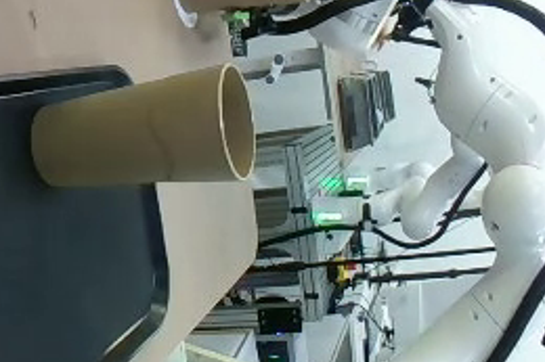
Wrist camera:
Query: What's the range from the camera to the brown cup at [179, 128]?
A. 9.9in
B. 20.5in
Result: B
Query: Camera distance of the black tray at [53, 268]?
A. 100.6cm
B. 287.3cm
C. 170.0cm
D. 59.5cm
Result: D
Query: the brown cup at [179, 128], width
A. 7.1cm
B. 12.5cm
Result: A
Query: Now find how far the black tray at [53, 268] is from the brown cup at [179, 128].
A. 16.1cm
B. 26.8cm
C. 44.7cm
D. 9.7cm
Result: A
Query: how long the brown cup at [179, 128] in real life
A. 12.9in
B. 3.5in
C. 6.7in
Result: C
